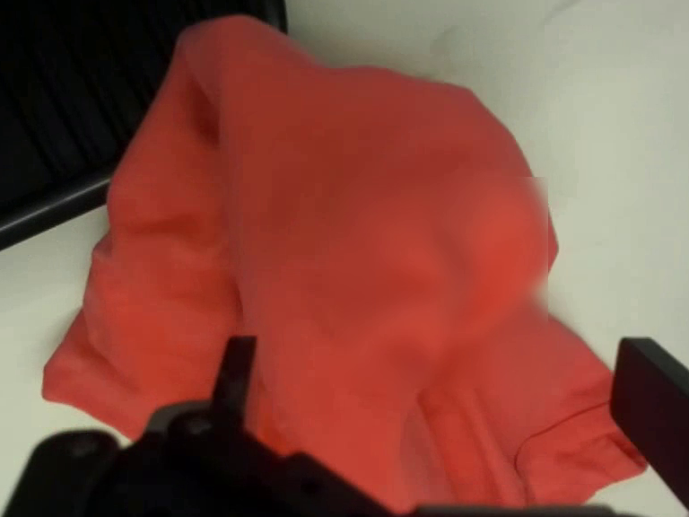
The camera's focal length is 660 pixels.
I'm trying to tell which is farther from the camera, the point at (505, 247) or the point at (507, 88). The more distant is the point at (507, 88).
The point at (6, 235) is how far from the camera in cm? Around 27.8cm.
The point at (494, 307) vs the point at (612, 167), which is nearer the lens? The point at (494, 307) sits closer.
